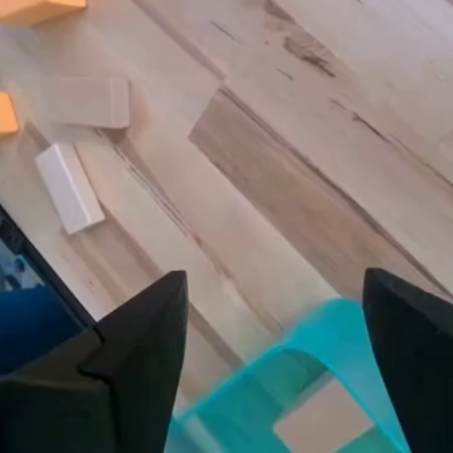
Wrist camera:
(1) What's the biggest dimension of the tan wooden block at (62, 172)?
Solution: 6.1 cm end to end.
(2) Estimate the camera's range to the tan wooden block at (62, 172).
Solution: The tan wooden block at (62, 172) sits about 29.9 cm away.
